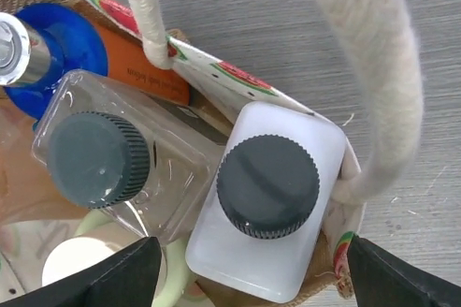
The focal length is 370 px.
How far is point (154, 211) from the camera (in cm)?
15.3
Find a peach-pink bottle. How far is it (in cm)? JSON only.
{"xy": [8, 187], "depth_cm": 16.3}
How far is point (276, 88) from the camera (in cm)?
29.1
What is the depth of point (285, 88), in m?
0.290
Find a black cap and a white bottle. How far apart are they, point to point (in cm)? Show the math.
Black cap: pixel (268, 179), depth ≈ 13.2 cm
White bottle: pixel (252, 241), depth ≈ 14.3 cm
Offset across the image ≈ 2.4 cm
Depth offset = 14.3 − 13.2 = 1.1 cm
Straight-line distance = √(offset across the image² + depth offset²) = √(2.4² + 1.1²) = 2.6 cm
